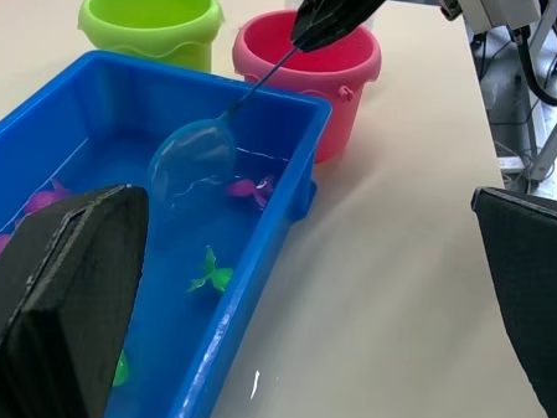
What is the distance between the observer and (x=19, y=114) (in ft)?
1.03

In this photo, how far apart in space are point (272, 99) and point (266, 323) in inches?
5.95

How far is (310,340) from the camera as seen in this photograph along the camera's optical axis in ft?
0.98

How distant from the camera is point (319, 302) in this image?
31.9cm

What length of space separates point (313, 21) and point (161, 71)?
12.4 cm

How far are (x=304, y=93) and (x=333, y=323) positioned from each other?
6.43 inches

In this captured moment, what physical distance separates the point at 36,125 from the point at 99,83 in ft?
0.24

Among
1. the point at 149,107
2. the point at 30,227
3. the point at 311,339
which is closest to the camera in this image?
the point at 30,227

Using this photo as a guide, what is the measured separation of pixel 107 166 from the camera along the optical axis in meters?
0.38

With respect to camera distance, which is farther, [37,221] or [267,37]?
[267,37]

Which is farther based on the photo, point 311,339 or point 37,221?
point 311,339

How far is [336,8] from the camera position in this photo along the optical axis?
0.29 meters

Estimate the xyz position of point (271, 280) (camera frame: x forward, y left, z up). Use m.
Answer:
(0.325, 0.005, -0.048)

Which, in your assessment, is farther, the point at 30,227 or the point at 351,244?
the point at 351,244

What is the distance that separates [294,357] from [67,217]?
0.24 m

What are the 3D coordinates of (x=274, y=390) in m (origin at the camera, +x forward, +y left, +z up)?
(0.273, 0.002, -0.102)

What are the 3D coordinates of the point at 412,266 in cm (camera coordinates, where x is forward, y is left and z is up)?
(34.5, -9.5, -4.0)

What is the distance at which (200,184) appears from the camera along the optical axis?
1.186 ft

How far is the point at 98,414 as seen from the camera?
0.07 metres

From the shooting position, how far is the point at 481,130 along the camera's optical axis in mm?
472

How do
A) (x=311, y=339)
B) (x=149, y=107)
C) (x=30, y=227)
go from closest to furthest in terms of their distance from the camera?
1. (x=30, y=227)
2. (x=311, y=339)
3. (x=149, y=107)

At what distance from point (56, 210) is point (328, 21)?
0.26 metres

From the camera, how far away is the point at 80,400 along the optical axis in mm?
65
